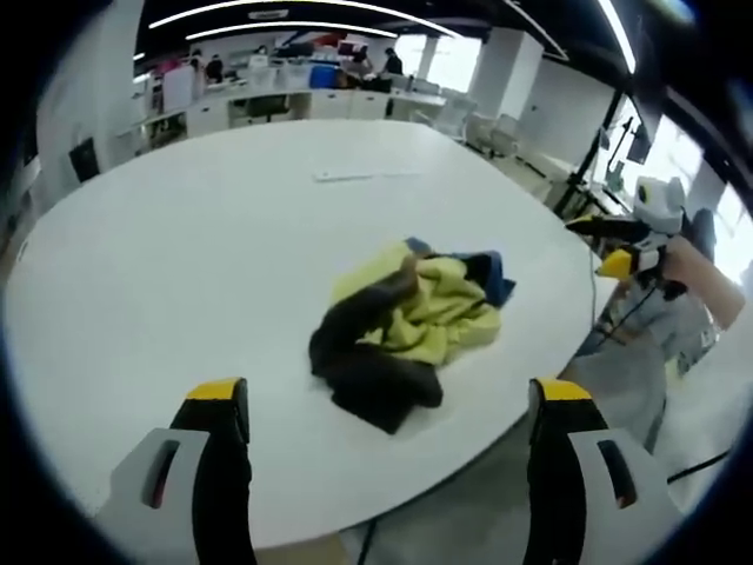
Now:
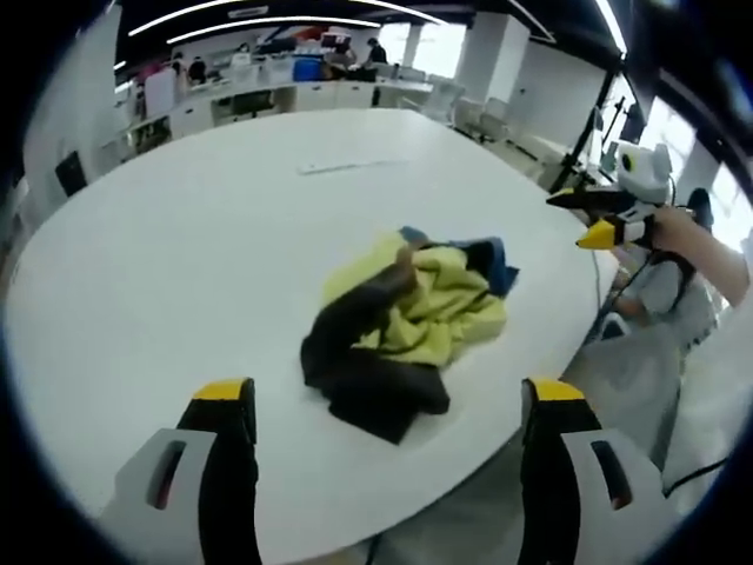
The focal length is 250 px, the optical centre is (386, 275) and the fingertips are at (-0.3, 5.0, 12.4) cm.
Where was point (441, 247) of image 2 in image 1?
[444, 258]
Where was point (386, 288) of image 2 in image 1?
[390, 291]
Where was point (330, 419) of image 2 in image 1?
[332, 408]
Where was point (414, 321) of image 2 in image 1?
[414, 323]
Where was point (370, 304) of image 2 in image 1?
[375, 305]
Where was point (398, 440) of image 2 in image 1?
[394, 431]
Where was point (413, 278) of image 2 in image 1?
[415, 284]
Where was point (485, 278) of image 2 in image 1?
[482, 288]
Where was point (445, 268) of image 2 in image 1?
[445, 277]
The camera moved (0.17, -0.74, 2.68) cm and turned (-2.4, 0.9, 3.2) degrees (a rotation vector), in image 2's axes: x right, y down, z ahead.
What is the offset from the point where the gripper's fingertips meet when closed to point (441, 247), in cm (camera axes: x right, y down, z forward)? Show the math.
Match in image 1: (444, 258)
Lens distortion: small
Without the rotation = (444, 258) rotated by (2.4, -0.9, -3.2) degrees = (439, 244)
Parallax in y = 244 - 247 = -3 px, too small to triangulate
Depth by eye ≈ 29.4 cm
Right of the camera ≈ 6.6 cm
Down from the camera ≈ -3.4 cm
From the fingertips = (right, down, depth) - fingertips = (6.6, -3.4, 29.4) - (-0.3, 5.0, 12.4) = (6.9, -8.4, 17.0) cm
Between the fingers? no
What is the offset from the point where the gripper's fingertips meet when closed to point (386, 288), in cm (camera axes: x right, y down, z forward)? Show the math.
Match in image 1: (390, 291)
Lens distortion: small
Without the rotation = (390, 291) rotated by (2.4, -0.9, -3.2) degrees = (387, 280)
Parallax in y = 280 - 288 = -8 px, too small to triangulate
Depth by eye ≈ 24.4 cm
Right of the camera = (x - centre x) · depth / focal length = (386 - 386) · 24.4 / 250 = 0.0 cm
Down from the camera = (y - centre y) · depth / focal length = (288 - 275) · 24.4 / 250 = 1.3 cm
From the fingertips = (right, down, depth) - fingertips = (0.0, 1.3, 24.4) - (-0.3, 5.0, 12.4) = (0.3, -3.7, 12.0) cm
Between the fingers? no
